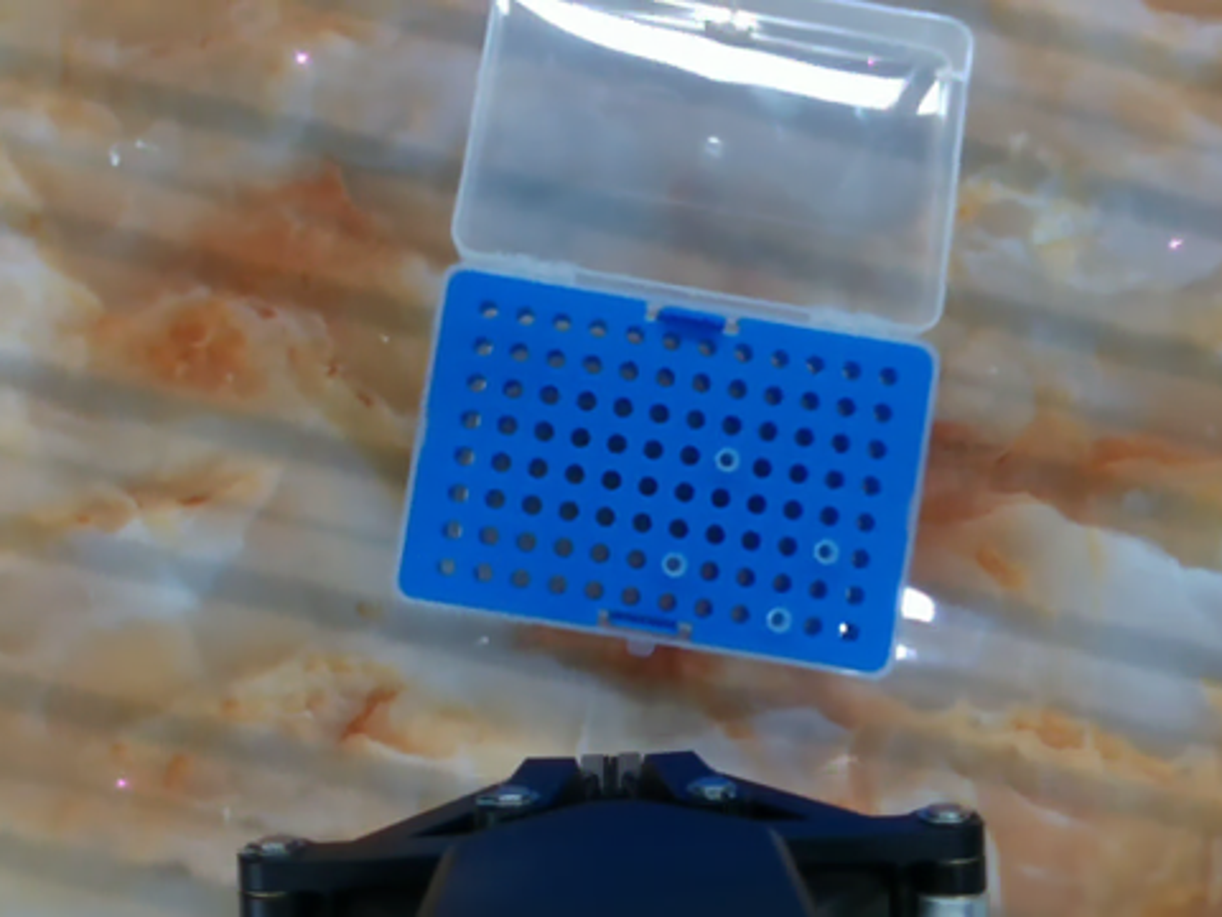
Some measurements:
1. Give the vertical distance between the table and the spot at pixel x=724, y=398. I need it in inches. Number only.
1.3
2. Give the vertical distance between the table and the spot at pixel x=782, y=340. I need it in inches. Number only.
1.2
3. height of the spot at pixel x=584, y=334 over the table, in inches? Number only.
1.3
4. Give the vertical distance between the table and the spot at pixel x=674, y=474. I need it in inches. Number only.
1.3
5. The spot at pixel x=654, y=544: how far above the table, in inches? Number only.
1.3
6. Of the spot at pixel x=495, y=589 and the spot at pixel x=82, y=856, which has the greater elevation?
spot at pixel x=495, y=589
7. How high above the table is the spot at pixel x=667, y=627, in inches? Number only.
1.5
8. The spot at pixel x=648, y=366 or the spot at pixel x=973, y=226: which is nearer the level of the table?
spot at pixel x=973, y=226
